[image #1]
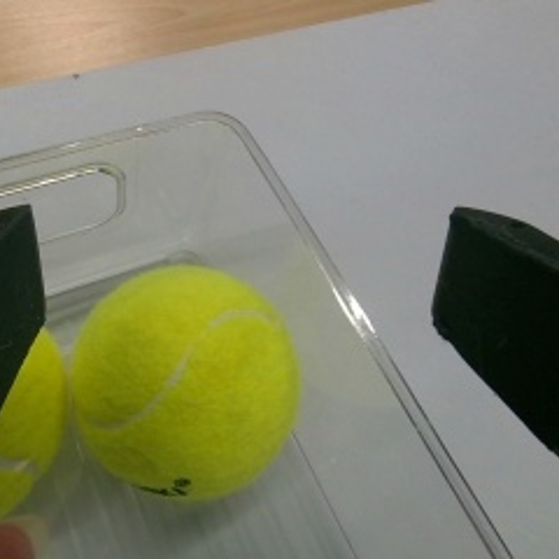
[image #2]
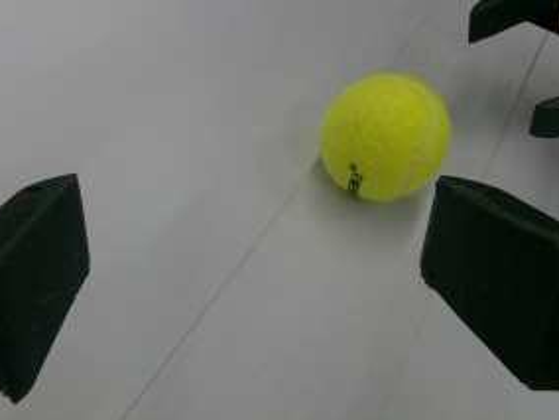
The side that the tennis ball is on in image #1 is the left.
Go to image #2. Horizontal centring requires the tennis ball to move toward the left.
